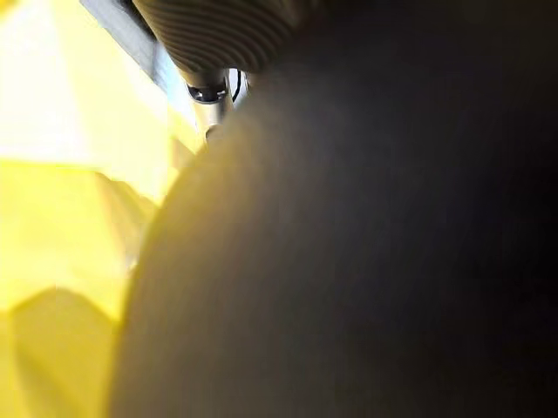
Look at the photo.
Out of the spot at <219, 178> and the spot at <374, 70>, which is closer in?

spot at <374, 70>

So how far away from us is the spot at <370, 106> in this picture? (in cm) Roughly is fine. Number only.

6

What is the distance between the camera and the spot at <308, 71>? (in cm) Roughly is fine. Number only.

7

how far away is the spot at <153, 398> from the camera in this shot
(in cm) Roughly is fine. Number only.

8

